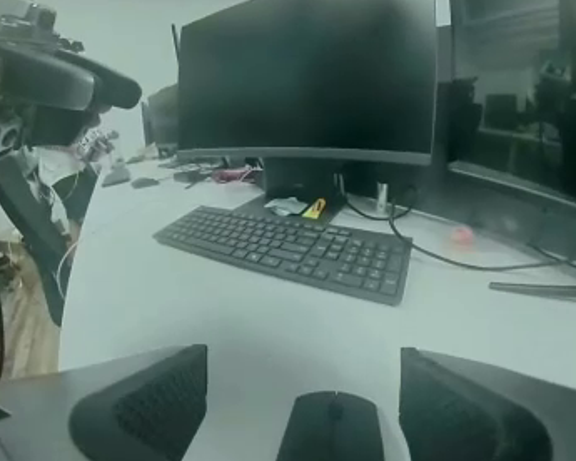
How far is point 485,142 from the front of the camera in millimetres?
270

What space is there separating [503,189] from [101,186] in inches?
55.46

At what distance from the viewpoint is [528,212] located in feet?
0.973

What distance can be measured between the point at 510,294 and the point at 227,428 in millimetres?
327

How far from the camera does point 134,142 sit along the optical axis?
240.4 cm

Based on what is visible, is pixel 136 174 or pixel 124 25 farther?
pixel 124 25

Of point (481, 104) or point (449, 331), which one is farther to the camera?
point (481, 104)

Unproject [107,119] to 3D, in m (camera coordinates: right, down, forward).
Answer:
(-1.885, -1.139, 2.189)

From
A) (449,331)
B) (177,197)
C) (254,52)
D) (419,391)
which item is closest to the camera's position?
(419,391)

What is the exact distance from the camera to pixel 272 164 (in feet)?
1.843

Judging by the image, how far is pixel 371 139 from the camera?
0.364 metres

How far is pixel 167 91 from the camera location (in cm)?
118.1

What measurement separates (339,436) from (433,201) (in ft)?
1.430

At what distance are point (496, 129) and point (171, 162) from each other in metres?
1.560

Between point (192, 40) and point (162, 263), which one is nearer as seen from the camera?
point (162, 263)

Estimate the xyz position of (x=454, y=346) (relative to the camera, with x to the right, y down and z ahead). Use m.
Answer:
(0.151, 0.107, 0.192)

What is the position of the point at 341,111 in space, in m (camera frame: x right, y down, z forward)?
(0.085, -0.192, 0.375)

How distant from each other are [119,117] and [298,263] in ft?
9.583

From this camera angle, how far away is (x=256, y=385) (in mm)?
184

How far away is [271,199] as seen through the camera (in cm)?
58.4

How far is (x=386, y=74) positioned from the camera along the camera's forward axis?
12.89 inches

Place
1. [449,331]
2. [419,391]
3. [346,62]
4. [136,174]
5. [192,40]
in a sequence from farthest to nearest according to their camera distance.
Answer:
1. [136,174]
2. [192,40]
3. [346,62]
4. [449,331]
5. [419,391]

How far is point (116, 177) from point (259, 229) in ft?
3.583
